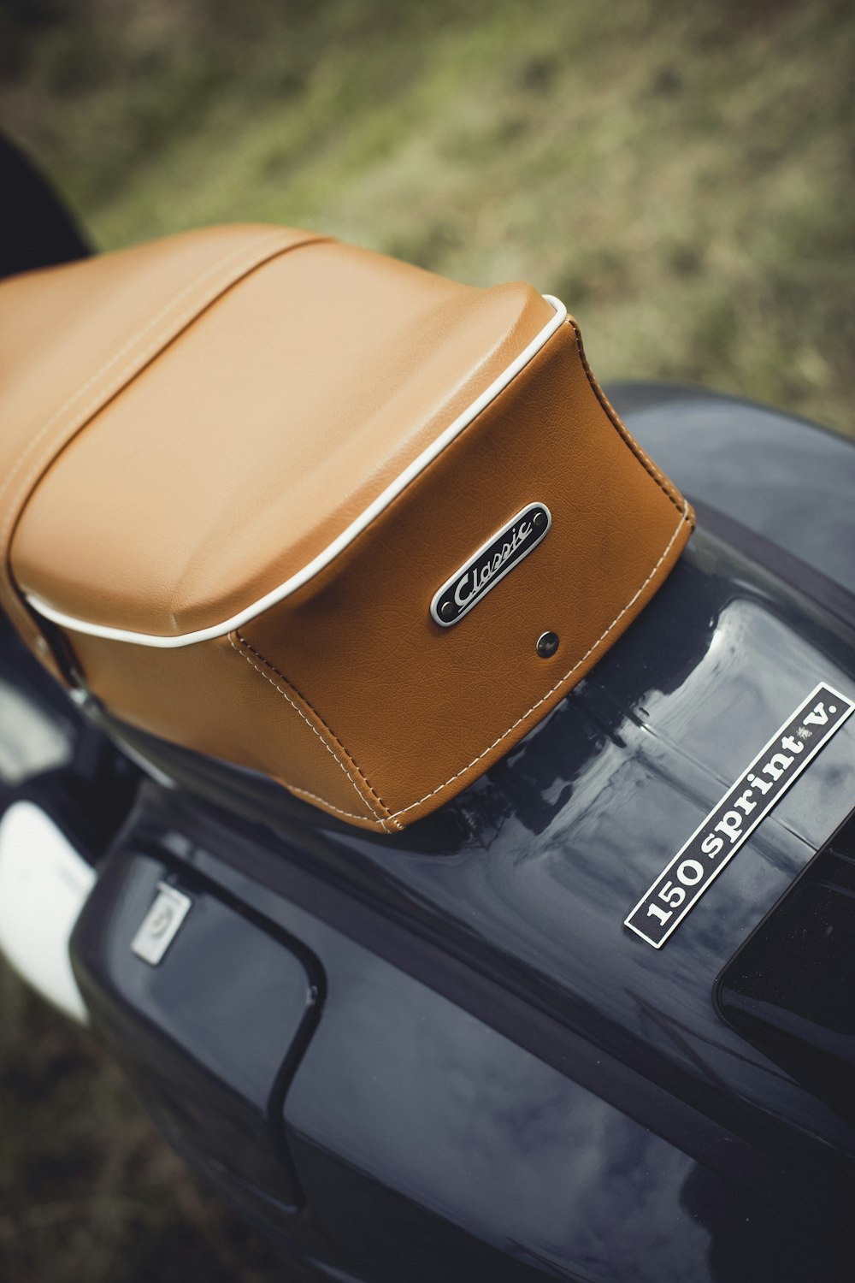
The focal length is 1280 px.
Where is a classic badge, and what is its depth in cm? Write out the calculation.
Position in the image: (490, 564)
Opposite edges: (434, 618), (547, 508)
Apparent size = √((547 − 434)² + (618 − 508)²) = 158 px
Real size ≈ 6.3 cm
Distance = focal length × real size ÷ apparent size = 1280 × 6.3 ÷ 158 = 51.0 cm
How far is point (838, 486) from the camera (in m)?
0.650
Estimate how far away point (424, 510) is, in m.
0.488
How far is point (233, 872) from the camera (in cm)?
60.5
